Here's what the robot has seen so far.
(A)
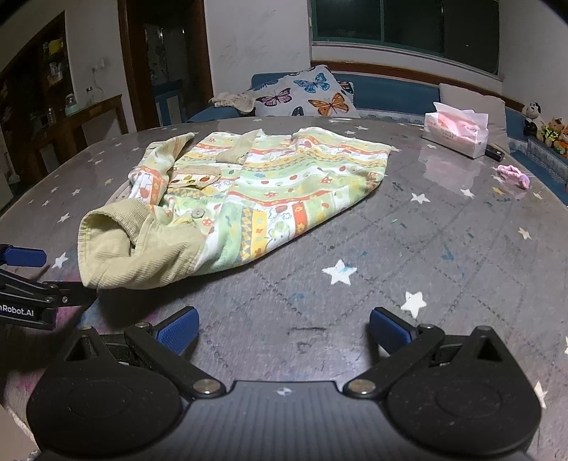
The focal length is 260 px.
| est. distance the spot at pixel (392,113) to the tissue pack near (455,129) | 58.0in |
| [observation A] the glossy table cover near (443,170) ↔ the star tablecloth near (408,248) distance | 8.8in |
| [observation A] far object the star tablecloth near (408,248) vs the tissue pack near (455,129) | The tissue pack |
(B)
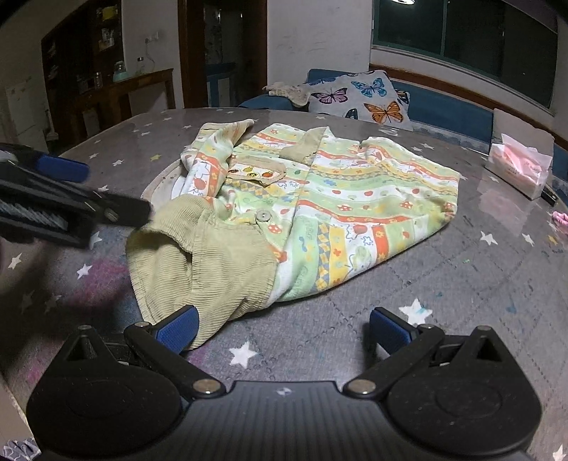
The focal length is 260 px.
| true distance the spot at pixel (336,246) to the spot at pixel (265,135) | 11.8in |
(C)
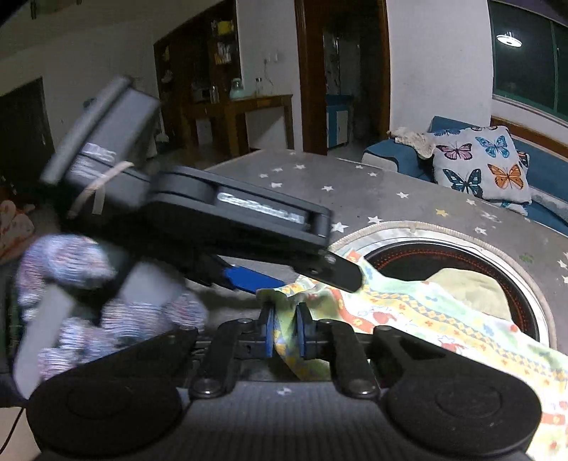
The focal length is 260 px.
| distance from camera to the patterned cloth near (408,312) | 7.7in |
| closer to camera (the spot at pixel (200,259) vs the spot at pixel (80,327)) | The spot at pixel (80,327) |
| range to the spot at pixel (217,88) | 84.2in |
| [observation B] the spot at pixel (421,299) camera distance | 6.8in |
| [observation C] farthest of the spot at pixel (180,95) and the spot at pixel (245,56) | The spot at pixel (180,95) |
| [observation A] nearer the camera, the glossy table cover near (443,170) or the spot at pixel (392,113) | The glossy table cover near (443,170) |
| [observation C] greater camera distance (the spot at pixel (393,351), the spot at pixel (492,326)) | The spot at pixel (492,326) |
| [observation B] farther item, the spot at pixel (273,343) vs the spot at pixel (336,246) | The spot at pixel (336,246) |
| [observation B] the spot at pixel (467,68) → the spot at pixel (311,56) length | 60.1in |
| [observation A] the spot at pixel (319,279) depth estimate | 7.6in |
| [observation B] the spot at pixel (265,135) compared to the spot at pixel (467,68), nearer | The spot at pixel (265,135) |
